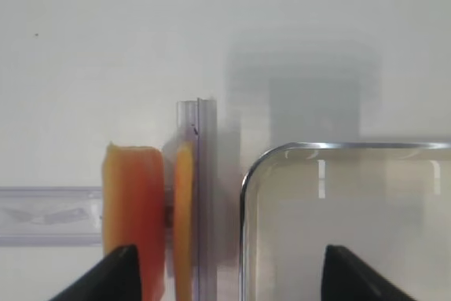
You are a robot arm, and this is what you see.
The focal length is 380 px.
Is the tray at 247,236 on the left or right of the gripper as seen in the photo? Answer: Easy: right.
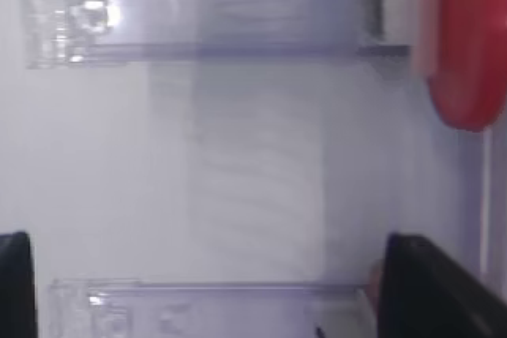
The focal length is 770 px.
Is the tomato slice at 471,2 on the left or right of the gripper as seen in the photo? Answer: Easy: right.
